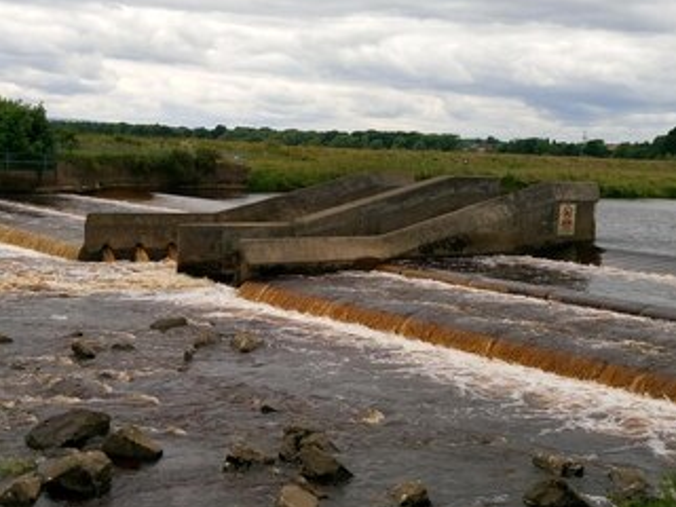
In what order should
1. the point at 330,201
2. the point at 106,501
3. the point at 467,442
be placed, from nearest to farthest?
the point at 106,501 → the point at 467,442 → the point at 330,201

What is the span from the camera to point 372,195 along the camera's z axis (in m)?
32.1

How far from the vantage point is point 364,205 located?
2775cm

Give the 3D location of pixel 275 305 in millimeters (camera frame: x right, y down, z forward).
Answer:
(-1281, 1063, 21578)

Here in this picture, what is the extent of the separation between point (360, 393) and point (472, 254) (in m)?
14.0

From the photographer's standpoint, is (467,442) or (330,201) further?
(330,201)

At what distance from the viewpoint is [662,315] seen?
18.3m

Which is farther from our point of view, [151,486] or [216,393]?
[216,393]

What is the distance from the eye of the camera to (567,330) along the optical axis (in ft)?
56.4

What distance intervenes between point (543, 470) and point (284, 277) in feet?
41.4

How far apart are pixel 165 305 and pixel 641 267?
1262cm

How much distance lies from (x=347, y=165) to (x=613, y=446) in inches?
2049

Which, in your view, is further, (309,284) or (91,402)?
(309,284)

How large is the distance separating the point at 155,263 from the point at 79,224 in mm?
7137

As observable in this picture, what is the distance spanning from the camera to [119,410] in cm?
1369

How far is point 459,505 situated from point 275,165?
51.5m

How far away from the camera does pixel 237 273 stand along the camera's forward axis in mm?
23811

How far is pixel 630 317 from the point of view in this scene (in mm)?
18310

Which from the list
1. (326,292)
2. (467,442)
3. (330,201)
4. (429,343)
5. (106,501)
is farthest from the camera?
(330,201)

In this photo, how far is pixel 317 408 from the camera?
1394cm

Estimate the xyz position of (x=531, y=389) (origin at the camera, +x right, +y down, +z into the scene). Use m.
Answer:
(2.72, 1.92, 14.92)

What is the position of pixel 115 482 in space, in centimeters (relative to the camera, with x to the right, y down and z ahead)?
(-236, 243, 1099)

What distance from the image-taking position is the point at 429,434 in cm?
1286
